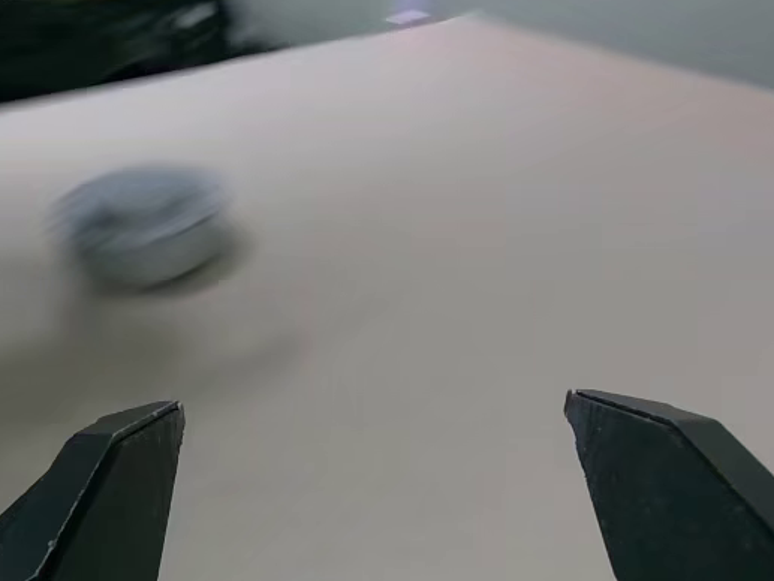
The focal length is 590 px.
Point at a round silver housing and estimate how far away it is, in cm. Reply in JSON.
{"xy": [147, 223], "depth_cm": 31.2}
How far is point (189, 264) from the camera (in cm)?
31.6
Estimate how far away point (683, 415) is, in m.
0.079
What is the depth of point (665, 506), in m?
0.076
